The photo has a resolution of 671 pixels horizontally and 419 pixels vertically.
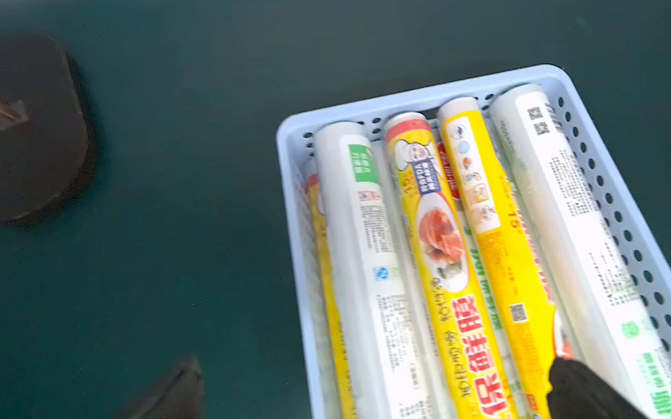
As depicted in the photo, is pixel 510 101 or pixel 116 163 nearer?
pixel 510 101

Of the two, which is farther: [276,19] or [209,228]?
[276,19]

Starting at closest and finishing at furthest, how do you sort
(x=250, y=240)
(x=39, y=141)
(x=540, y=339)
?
1. (x=540, y=339)
2. (x=250, y=240)
3. (x=39, y=141)

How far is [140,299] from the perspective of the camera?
0.34 meters

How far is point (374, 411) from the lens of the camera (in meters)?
0.23

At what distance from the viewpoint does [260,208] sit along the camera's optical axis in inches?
14.30

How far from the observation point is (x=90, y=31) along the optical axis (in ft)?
1.49

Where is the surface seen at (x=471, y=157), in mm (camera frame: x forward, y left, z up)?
(273, -109, 39)

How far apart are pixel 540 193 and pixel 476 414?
15.0 centimetres

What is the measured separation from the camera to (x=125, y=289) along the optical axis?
1.136ft

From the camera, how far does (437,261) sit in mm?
250

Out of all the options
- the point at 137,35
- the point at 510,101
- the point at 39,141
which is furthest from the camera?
the point at 137,35

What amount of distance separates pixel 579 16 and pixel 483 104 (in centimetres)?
24.1

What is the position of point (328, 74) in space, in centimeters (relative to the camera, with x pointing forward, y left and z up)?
(40.8, 0.6, 14.6)

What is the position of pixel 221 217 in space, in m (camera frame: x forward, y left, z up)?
(0.363, 0.105, -0.005)

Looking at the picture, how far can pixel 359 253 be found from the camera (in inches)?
10.06

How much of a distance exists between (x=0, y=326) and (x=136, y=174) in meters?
0.15

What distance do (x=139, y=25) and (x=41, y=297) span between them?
29.6 centimetres

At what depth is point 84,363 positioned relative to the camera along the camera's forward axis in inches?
12.93

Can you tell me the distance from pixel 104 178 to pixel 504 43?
0.46 metres

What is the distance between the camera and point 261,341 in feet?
1.07

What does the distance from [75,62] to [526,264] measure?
1.668ft

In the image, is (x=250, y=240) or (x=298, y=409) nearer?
(x=298, y=409)
